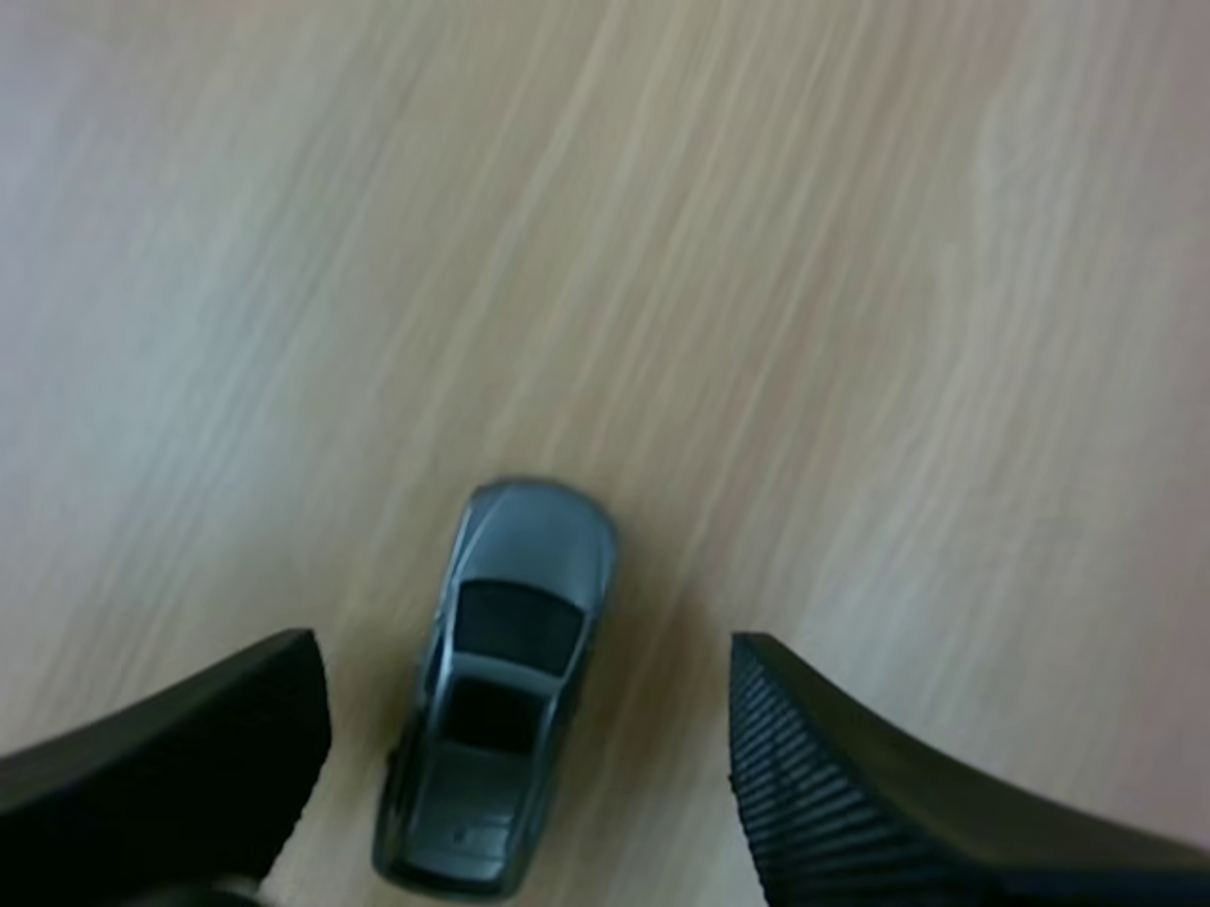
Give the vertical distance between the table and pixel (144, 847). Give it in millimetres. 54 millimetres.
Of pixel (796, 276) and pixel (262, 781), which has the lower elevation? Pixel (796, 276).
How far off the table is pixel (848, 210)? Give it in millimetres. 0 millimetres.
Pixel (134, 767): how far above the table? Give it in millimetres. 56 millimetres.
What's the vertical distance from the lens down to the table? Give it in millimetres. 131 millimetres.
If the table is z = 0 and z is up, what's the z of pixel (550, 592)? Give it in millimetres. 17 millimetres.
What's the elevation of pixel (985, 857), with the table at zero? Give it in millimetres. 79 millimetres.
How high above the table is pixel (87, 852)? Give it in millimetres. 61 millimetres.
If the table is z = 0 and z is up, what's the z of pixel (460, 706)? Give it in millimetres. 20 millimetres.
